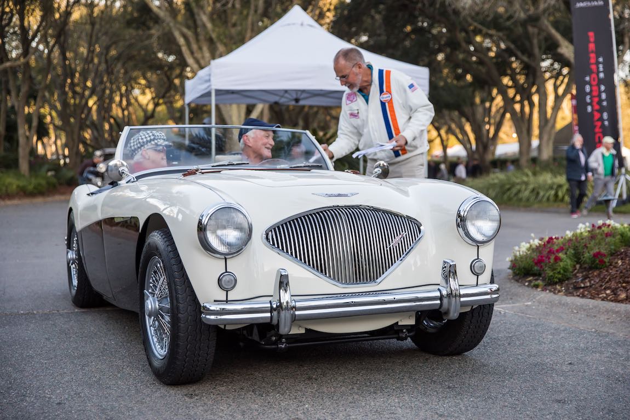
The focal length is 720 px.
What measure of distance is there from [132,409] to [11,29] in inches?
986

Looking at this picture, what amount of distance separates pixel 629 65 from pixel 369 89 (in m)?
23.9

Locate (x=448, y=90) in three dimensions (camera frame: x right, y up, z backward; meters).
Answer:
(5.48, 4.93, -29.61)

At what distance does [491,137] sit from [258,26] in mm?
19778

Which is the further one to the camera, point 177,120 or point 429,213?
point 177,120

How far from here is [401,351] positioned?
4.23m

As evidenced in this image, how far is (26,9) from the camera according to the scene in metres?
21.4

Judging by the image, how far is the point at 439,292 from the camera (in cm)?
343

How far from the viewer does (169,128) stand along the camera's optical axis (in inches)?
188

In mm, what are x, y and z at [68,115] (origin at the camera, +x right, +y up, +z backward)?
(-9728, 3714, -28391)

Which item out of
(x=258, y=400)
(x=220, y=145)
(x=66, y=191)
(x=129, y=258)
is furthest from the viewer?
(x=66, y=191)

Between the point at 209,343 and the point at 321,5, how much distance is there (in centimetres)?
2282

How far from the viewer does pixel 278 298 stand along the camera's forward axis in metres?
3.15

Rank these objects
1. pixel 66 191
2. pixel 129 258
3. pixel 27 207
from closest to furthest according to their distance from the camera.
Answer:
pixel 129 258, pixel 27 207, pixel 66 191

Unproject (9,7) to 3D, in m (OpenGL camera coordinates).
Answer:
(-8.99, 5.97, -21.20)

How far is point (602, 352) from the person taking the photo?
4184mm

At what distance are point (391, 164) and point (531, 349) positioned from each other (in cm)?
196

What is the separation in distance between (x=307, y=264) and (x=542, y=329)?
2208 millimetres

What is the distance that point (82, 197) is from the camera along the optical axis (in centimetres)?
524

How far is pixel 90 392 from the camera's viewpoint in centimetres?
345

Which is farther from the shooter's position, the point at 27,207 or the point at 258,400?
the point at 27,207

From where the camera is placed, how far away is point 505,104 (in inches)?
1068

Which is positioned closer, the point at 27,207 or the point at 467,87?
the point at 27,207
